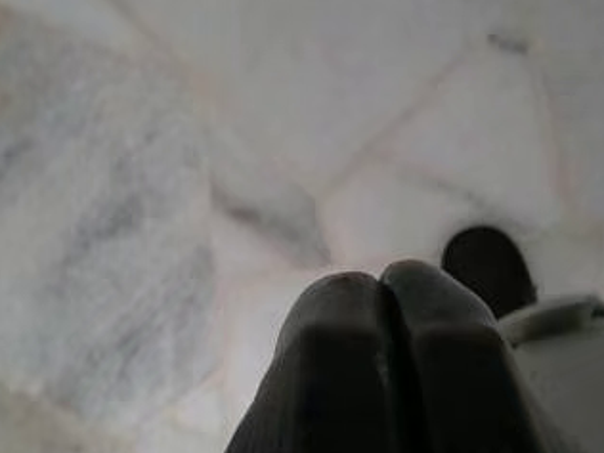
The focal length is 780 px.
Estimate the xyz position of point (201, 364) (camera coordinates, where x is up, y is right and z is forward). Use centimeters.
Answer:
(-12.4, -9.1, 69.9)

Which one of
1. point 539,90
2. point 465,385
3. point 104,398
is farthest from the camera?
point 104,398

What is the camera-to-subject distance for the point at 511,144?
2.083 feet

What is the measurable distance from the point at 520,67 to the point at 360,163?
15.3cm

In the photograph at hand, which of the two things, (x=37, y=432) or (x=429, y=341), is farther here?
(x=37, y=432)

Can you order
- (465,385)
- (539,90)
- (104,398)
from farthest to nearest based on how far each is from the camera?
1. (104,398)
2. (539,90)
3. (465,385)

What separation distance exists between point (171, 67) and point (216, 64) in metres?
0.042

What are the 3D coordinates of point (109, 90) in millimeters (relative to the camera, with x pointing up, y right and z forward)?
(123, -173, 701)

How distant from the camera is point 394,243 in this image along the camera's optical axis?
0.658 metres

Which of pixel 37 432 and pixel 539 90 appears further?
pixel 37 432

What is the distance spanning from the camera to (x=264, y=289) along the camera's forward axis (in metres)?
0.683

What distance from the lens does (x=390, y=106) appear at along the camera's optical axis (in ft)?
2.141

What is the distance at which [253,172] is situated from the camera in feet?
2.227

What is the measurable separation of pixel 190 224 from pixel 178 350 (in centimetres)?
11.6

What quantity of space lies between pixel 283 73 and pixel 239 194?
0.364 ft

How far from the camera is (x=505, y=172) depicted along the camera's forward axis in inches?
25.07

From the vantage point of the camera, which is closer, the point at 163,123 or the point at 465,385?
the point at 465,385

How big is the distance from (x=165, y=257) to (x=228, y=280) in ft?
0.204

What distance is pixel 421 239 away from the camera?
0.653 meters

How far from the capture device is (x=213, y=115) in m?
0.683

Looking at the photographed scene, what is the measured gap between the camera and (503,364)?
7.0 cm

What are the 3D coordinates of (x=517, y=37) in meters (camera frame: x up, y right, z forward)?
(0.155, 0.176, 0.630)

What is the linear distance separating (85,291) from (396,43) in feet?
1.181
